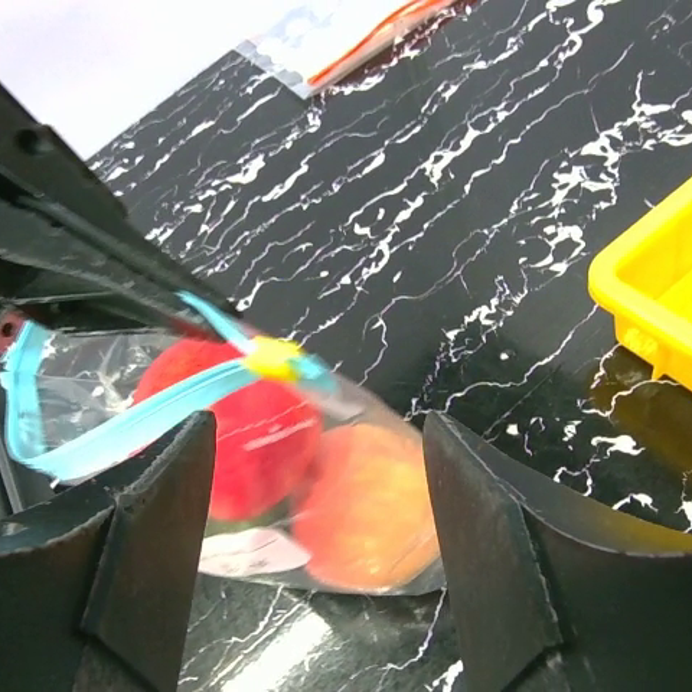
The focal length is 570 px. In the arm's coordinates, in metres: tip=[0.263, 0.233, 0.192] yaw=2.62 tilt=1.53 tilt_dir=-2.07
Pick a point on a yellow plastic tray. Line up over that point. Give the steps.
Yellow plastic tray: at (688, 281)
Going straight down, the gripper lands at: (414, 558)
Error right in the picture ≈ 0.165 m
Error up in the picture ≈ 0.152 m
Picture right, in the arm's axes = (cos(yaw), sin(yaw)) = (cos(2.62), sin(2.62)) = (-0.867, 0.498)
Picture up, in the arm's axes = (-sin(yaw), cos(yaw)) = (-0.498, -0.867)
Move = error right · picture right + error up · picture up = 0.165 · (-0.867, 0.498) + 0.152 · (-0.498, -0.867) = (-0.219, -0.050) m
Goal = tip + move = (0.263, 0.233) + (-0.219, -0.050) = (0.044, 0.183) m
Distance to move = √((-0.219)² + (-0.050)²) = 0.225 m
Lined up to begin with (within 0.02 m)? 0.225 ≥ 0.02, so no
